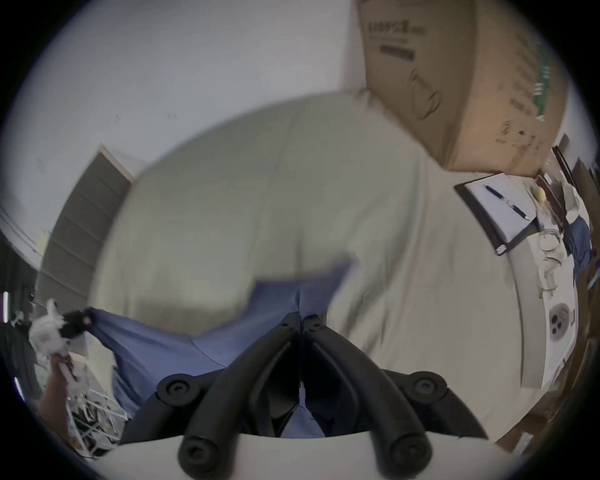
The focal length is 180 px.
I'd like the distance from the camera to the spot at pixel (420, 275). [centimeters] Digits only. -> 21.4
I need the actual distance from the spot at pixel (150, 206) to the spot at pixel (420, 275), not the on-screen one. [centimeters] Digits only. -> 80.9
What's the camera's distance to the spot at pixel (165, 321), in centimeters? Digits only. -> 27.4
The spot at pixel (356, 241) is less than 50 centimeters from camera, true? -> Yes.
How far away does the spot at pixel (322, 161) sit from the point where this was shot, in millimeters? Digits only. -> 361
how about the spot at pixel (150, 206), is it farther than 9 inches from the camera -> Yes.
